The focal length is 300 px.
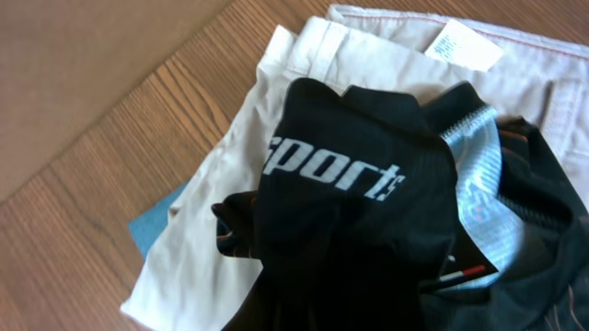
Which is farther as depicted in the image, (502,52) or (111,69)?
(111,69)

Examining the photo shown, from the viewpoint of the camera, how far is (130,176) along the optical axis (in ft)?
0.946

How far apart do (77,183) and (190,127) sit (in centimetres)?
13.0

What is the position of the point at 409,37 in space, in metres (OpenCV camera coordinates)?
(0.079, -0.091, 0.208)

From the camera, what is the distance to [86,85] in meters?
0.260

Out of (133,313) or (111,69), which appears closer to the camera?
(133,313)

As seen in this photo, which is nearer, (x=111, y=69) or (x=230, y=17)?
(x=111, y=69)

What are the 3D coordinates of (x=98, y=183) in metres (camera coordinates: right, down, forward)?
(-0.195, 0.017, 0.293)

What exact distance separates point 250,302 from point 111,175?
285 mm

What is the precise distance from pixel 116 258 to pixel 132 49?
0.641 feet

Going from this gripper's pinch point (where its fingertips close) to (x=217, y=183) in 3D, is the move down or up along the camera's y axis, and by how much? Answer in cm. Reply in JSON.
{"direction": "up", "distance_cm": 2.2}

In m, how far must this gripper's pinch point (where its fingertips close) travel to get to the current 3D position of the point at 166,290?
0.122

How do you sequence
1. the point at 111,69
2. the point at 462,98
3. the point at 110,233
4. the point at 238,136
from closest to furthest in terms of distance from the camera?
the point at 462,98 → the point at 238,136 → the point at 111,69 → the point at 110,233

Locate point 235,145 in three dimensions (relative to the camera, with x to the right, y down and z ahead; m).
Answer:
(-0.042, -0.014, 0.207)

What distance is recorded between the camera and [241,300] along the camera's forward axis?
0.177 m

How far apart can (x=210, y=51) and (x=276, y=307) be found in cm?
27.6

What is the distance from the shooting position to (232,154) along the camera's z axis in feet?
0.668

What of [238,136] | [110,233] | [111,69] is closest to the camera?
[238,136]

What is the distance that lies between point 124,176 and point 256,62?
0.168 metres

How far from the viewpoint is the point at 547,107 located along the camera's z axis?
0.157 m

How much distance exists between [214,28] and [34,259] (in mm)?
292

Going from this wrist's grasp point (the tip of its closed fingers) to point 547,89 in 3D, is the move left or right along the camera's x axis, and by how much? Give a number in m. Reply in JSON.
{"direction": "right", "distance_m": 0.140}

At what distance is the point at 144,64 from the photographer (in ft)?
0.933

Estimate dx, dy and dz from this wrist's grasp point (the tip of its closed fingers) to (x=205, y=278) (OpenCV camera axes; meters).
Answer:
(-0.053, 0.034, 0.084)

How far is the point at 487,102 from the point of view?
17.2cm

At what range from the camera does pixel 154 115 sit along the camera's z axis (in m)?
0.290

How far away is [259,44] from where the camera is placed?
11.09 inches
